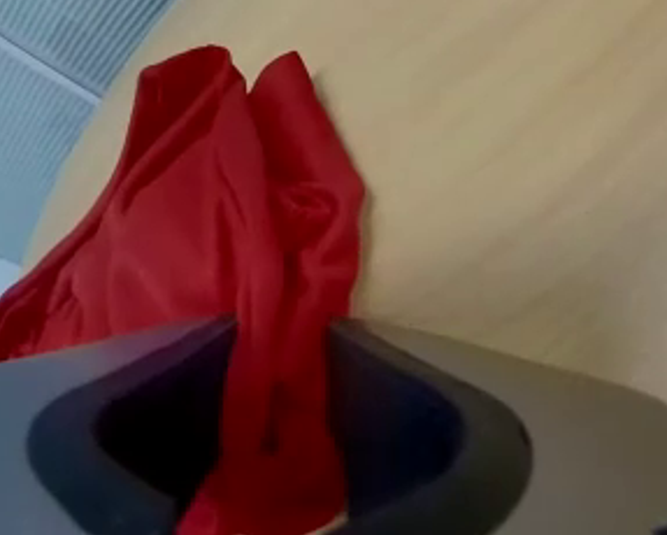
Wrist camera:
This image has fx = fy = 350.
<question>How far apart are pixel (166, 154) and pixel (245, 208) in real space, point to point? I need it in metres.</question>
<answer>0.055 metres</answer>
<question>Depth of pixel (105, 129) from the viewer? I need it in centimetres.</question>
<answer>41.5 centimetres</answer>
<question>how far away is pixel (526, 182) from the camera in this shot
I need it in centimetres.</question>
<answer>10.0 centimetres</answer>
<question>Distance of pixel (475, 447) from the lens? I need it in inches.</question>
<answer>2.3 inches</answer>
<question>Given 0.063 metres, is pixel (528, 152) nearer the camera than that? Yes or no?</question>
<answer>No</answer>
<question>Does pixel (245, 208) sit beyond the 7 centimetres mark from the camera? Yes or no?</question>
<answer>Yes</answer>
